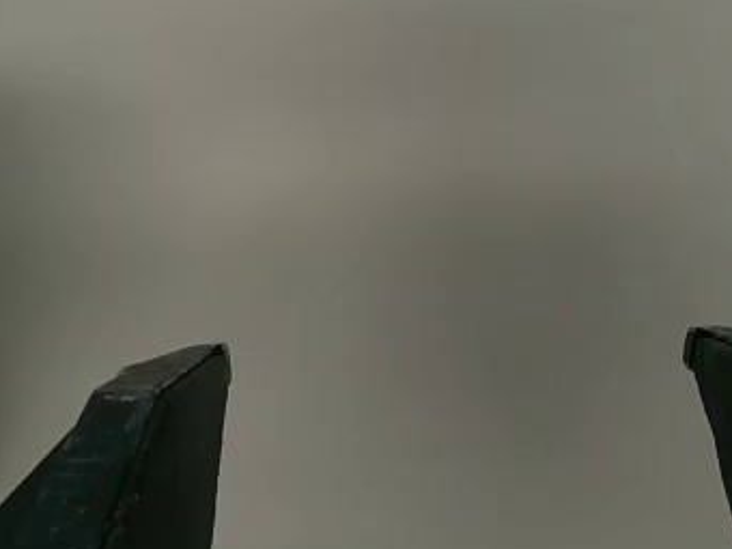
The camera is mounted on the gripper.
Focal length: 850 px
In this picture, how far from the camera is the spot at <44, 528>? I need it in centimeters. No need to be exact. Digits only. 6
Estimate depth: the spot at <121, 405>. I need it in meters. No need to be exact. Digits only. 0.07
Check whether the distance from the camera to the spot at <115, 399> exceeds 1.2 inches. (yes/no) Yes
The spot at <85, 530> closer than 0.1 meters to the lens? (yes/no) Yes
